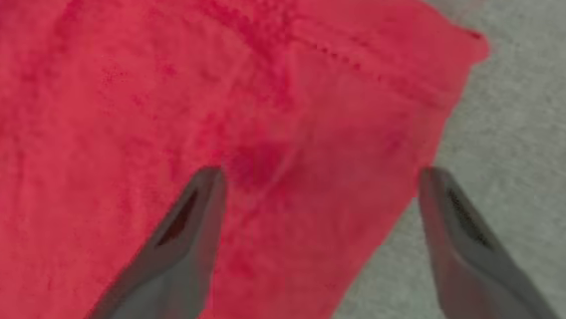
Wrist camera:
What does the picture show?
It shows a gripper's two dark fingers over a red cloth lying on a grey surface.
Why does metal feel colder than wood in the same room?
Metal conducts heat away from your skin faster than wood does.
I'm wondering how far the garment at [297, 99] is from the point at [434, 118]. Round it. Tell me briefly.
They're about 3 centimetres apart.
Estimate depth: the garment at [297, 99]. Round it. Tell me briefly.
Roughly 11 centimetres.
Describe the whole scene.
A piece of red fabric with soft creases and a seam near its upper edge covers most of the view. It lies on a speckled grey surface, which shows on the right. Two dark gripper fingers reach in from the bottom of the picture.
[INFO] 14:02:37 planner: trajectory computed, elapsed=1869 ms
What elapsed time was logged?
1869 ms
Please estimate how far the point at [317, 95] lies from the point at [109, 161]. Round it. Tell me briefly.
Around 5 centimetres.
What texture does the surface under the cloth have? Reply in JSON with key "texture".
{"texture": "speckled"}
